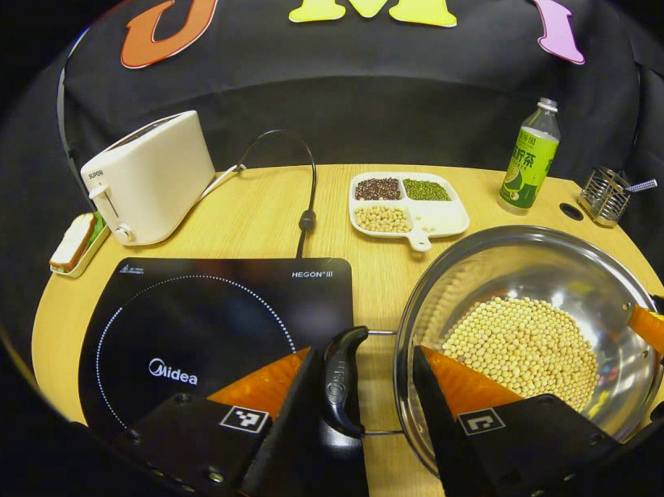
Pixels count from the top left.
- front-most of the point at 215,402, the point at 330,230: the point at 215,402
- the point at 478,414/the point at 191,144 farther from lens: the point at 191,144
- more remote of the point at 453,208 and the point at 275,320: the point at 453,208
